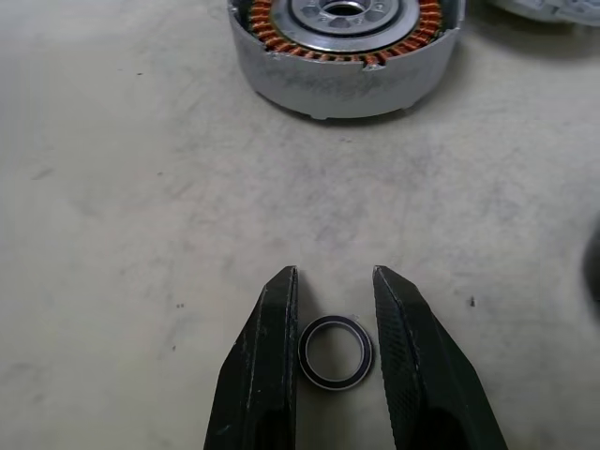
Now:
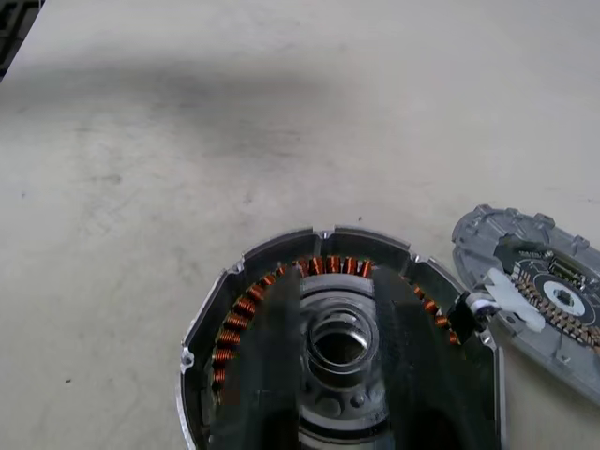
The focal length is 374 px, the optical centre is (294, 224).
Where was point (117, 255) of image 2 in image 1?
[157, 14]
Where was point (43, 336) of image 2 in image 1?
[119, 58]
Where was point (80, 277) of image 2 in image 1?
[133, 29]
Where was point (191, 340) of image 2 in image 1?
[238, 0]
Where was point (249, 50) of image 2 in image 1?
out of view
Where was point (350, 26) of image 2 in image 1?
out of view
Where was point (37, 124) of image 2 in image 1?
out of view
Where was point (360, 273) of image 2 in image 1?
out of view
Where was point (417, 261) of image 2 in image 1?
out of view
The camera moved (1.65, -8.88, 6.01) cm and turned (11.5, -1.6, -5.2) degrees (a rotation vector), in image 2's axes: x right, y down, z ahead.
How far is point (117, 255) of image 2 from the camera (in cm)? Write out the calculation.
Match in image 1: (157, 14)
Lens distortion: small
With the camera's turn undone = (157, 14) rotated by (-11.5, 1.6, 5.2) degrees = (194, 95)
Disparity in y = 95 - 255 = -160 px
Pixels from centre = 95 - 224 = -129 px
Depth = (focal length * move down - pixels from centre * move ahead) / disparity = (374 * (-8.88) - (-129) * 6.01) / (-160) = (-3321.12 - (-775.29)) / (-160) = -2545.83 / (-160) = 15.9 cm
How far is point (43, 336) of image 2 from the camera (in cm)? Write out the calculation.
Match in image 1: (119, 58)
Lens distortion: small
With the camera's turn undone = (119, 58) rotated by (-11.5, 1.6, 5.2) degrees = (154, 130)
Disparity in y = 130 - 336 = -206 px
Pixels from centre = 130 - 224 = -94 px
Depth = (focal length * move down - pixels from centre * move ahead) / disparity = (374 * (-8.88) - (-94) * 6.01) / (-206) = (-3321.12 - (-564.94)) / (-206) = -2756.18 / (-206) = 13.4 cm
